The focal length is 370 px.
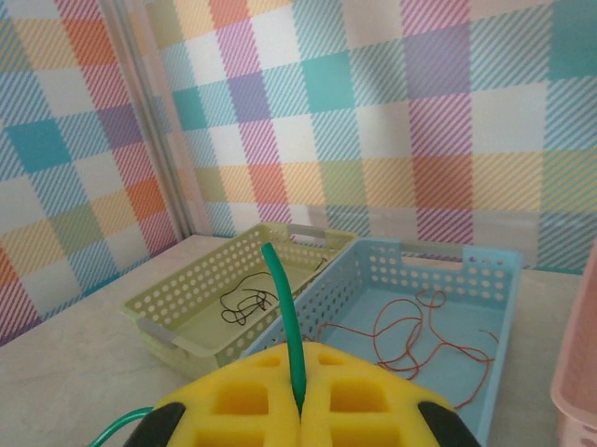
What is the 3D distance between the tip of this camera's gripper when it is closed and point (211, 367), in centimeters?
31.9

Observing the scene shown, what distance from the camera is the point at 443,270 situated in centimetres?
47.3

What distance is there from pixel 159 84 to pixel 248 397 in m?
0.880

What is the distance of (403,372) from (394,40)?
44.8cm

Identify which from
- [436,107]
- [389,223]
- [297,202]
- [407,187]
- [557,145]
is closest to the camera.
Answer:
[557,145]

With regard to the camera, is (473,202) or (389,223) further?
(389,223)

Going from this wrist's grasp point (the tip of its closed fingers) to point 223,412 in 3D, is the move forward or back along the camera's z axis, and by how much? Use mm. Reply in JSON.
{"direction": "back", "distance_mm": 23}

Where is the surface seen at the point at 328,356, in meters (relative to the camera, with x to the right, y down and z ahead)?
(0.008, 0.030, 0.083)

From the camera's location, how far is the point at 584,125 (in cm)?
45.0

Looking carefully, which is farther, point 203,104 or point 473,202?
point 203,104

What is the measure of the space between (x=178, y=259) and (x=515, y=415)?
26.09 inches

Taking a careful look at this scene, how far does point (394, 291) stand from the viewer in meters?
0.524

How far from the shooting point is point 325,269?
46.5 centimetres

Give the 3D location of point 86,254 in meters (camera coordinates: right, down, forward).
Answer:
(-0.442, 0.064, 0.774)

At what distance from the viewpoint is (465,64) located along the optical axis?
0.492 meters

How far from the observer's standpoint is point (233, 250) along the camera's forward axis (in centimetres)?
62.3

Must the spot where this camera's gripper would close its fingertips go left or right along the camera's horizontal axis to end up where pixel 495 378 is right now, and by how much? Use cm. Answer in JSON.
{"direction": "right", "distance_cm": 14.8}

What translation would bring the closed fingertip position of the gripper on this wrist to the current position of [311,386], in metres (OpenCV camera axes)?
(0.002, -0.004, -0.023)

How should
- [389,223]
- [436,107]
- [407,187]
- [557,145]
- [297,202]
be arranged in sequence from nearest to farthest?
[557,145]
[436,107]
[407,187]
[389,223]
[297,202]

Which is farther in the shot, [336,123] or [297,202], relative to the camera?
[297,202]

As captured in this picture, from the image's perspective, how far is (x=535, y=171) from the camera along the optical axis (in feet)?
1.633

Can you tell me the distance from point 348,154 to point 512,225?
281 millimetres

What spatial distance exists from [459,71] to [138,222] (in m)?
0.732

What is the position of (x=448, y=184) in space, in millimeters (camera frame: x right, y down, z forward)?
(240, -62, 569)

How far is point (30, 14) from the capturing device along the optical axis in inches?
26.28

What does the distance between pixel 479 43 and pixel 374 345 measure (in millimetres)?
410

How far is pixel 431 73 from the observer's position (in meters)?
0.519
